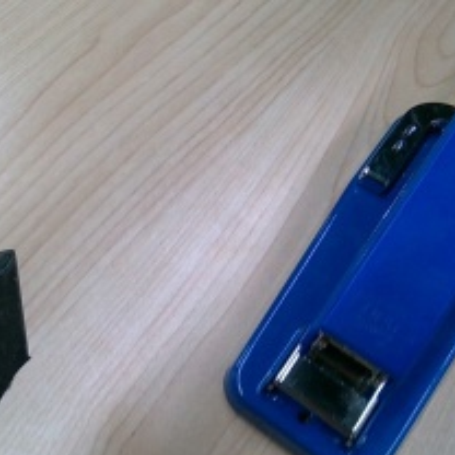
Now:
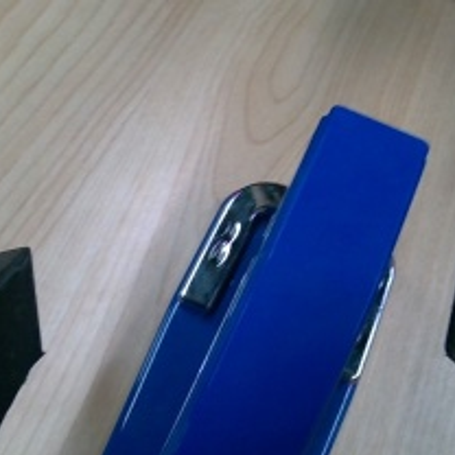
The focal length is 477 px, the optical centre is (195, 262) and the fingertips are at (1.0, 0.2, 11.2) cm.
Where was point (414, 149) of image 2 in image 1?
out of view
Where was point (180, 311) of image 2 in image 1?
[359, 187]
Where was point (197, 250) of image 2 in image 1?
[376, 146]
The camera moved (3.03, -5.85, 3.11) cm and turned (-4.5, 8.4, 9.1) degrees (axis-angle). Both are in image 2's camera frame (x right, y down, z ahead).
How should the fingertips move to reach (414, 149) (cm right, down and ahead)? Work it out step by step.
In image 1: out of view, so can't triangulate
Depth by eye: about 10.0 cm
Right of the camera = (x - centre x) * depth / focal length = (414 - 195) * 10.0 / 477 = 4.6 cm
Down from the camera = (y - centre y) * depth / focal length = (149 - 262) * 10.0 / 477 = -2.4 cm
Offset = (right, down, depth) - fingertips = (4.6, -2.4, 10.0) - (1.0, 0.2, 11.2) = (3.6, -2.6, -1.2) cm
Would closing now pinch that exact spot? no
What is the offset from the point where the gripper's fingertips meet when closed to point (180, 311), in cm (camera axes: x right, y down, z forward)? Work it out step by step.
In image 1: (359, 187)
Lens distortion: small
With the camera's turn undone = (359, 187) rotated by (4.5, -8.4, -9.1) degrees = (270, 132)
Parallax in y = 132 - 311 = -179 px
Pixels from centre = 132 - 262 = -130 px
Depth = (focal length * move down - pixels from centre * move ahead) / parallax = (477 * (-5.85) - (-130) * 3.11) / (-179) = (-2790.45 - (-404.3)) / (-179) = -2386.15 / (-179) = 13.3 cm
Right of the camera = (x - centre x) * depth / focal length = (180 - 195) * 13.3 / 477 = -0.4 cm
Down from the camera = (y - centre y) * depth / focal length = (311 - 262) * 13.3 / 477 = 1.4 cm
Offset = (right, down, depth) - fingertips = (-0.4, 1.4, 13.3) - (1.0, 0.2, 11.2) = (-1.4, 1.2, 2.1) cm
Would closing now pinch that exact spot? no
